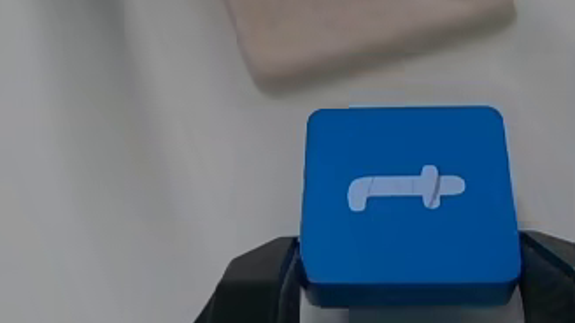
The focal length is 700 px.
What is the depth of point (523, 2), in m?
0.166
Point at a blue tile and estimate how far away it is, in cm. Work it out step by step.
Location: (409, 211)
Endpoints: (303, 207), (514, 205)
Size in pixels = sqrt((514 - 303)^2 + (207 - 205)^2) = 211 px
True size: about 3.0 cm
Depth = focal length * true size / size in pixels = 700 * 3.0 / 211 = 10.0 cm
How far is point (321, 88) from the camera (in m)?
0.154
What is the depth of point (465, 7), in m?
0.157
